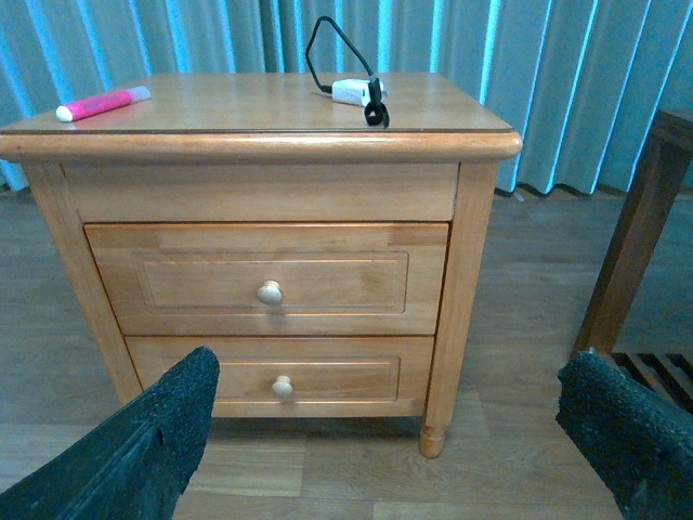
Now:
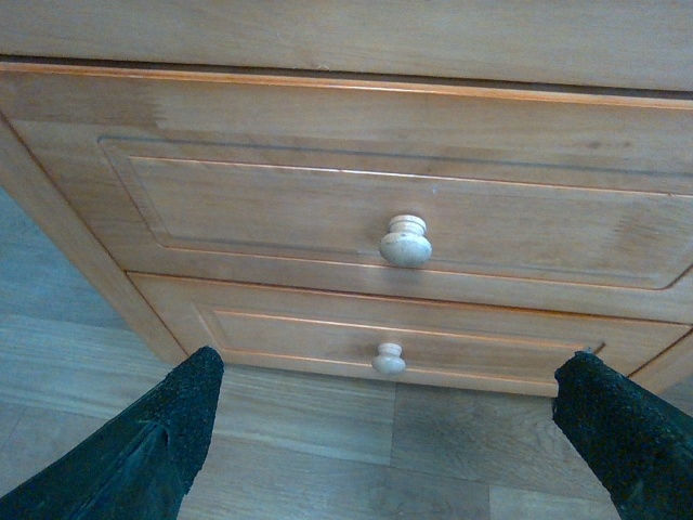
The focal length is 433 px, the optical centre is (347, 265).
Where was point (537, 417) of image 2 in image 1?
[408, 453]
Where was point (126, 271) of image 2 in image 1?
[124, 336]
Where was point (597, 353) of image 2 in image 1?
[400, 366]
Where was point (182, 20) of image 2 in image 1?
[175, 206]
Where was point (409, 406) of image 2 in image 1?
[316, 455]
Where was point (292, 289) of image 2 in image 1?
[221, 337]
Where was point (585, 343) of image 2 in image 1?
[390, 359]
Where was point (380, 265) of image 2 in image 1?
[265, 314]
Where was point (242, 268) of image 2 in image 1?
[193, 324]
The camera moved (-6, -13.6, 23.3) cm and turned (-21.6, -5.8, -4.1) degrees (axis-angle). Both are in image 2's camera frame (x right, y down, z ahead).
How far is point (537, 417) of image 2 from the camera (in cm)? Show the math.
In image 1: (408, 453)
Lens distortion: small
Corrected for the turn = (408, 453) rotated by (21.6, 5.8, 4.1) degrees = (440, 286)
Shift in y = 286 - 417 = -131 px
Pixels from centre = 286 - 265 = 21 px
Depth = (focal length * move down - pixels from centre * move ahead) / shift = (433 * (-13.6) - 21 * 23.3) / (-131) = (-5888.8 - 489.3) / (-131) = -6378.1 / (-131) = 48.7 cm
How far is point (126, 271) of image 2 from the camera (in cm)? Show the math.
In image 1: (124, 336)
Lens distortion: small
Corrected for the turn = (124, 336) rotated by (21.6, 5.8, 4.1) degrees = (176, 157)
Shift in y = 157 - 271 = -114 px
Pixels from centre = 157 - 265 = -108 px
Depth = (focal length * move down - pixels from centre * move ahead) / shift = (433 * (-13.6) - (-108) * 23.3) / (-114) = (-5888.8 - (-2516.4)) / (-114) = -3372.4 / (-114) = 29.6 cm
